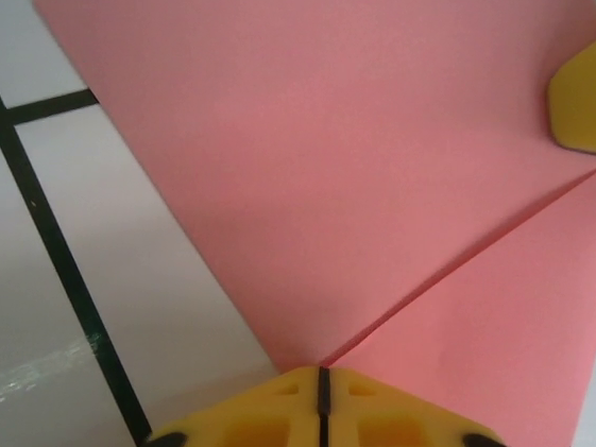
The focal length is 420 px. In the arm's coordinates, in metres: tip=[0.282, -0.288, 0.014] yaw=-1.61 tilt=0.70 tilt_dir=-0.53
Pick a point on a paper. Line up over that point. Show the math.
Paper: at (340, 136)
Where the gripper would land: (311, 380)
Offset right in the image ≈ 0.007 m
Offset up in the image ≈ 0.062 m
Image right, in the arm's axes = (cos(yaw), sin(yaw)) = (cos(-1.61), sin(-1.61)) = (-0.039, -0.999)
Image up, in the arm's axes = (-sin(yaw), cos(yaw)) = (0.999, -0.039)
Move = offset right · image right + offset up · image up = 0.007 · (-0.039, -0.999) + 0.062 · (0.999, -0.039) = (0.062, -0.009) m
New position = tip + move = (0.282, -0.288) + (0.062, -0.009) = (0.344, -0.297) m
Length of the move = √(0.062² + (-0.009)²) = 0.063 m
Lined up already (within 0.02 m)? 0.063 ≥ 0.02, so no
